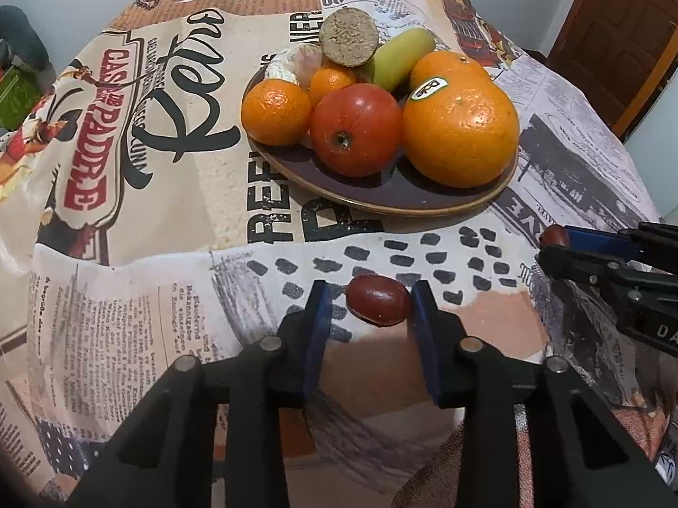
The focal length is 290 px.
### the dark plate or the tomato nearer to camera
tomato

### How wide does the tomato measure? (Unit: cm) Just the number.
5

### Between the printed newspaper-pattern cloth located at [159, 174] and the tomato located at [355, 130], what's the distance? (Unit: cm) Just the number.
13

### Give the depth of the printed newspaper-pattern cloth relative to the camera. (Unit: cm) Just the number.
15

